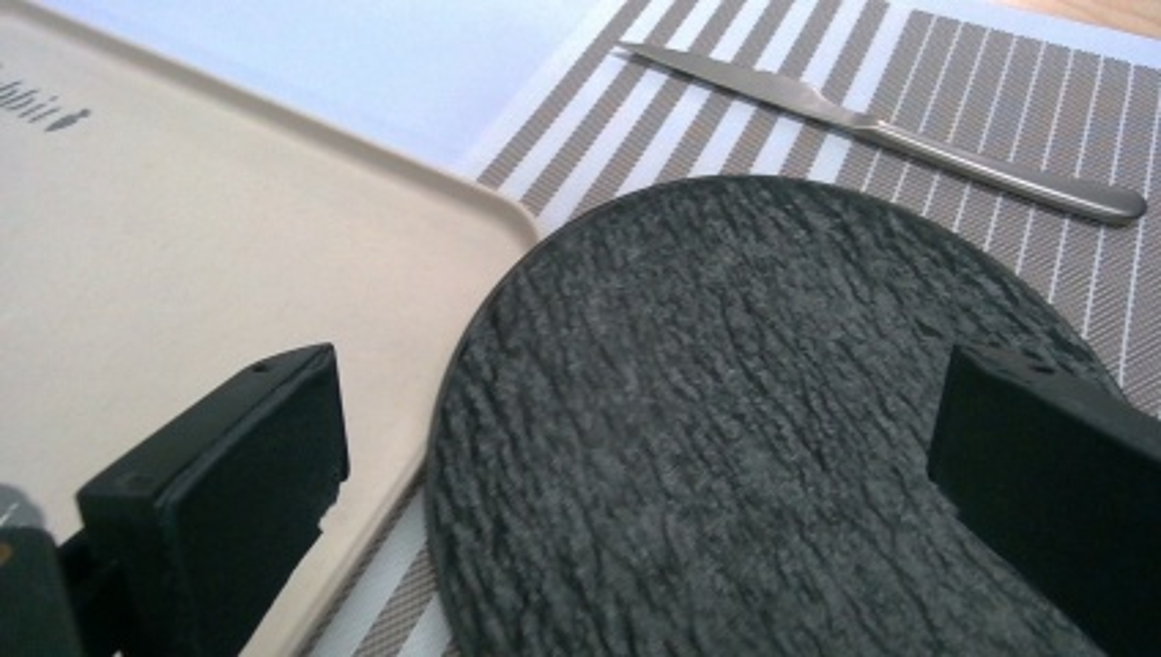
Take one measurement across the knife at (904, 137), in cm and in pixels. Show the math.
Physical span: about 23.1 cm
Endpoints: (620, 44), (1140, 215)
Span in pixels = sqrt((1140 - 620)^2 + (215 - 44)^2) = 547 px
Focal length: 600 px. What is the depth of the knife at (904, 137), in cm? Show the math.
Depth = focal length * physical span / span in pixels = 600 * 23.1 / 547 = 25.3 cm
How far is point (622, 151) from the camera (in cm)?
26.4
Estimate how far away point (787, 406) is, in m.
0.19
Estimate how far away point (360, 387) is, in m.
0.21
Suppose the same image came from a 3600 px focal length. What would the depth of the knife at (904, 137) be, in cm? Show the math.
Depth = focal length * physical span / span in pixels = 3600 * 23.1 / 547 = 152.0 cm
